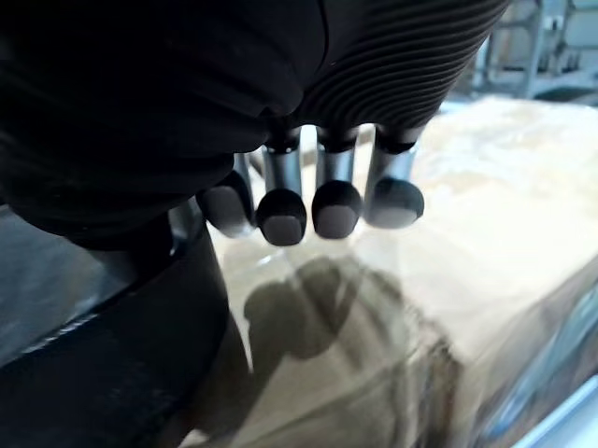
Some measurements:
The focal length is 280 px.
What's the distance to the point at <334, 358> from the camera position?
about 105 mm
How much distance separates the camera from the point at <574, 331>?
about 125 mm
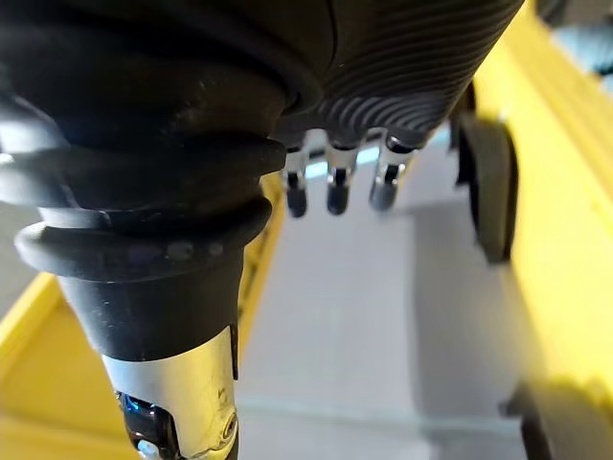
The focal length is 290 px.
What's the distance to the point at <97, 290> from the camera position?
about 63 mm
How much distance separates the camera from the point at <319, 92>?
about 67 mm
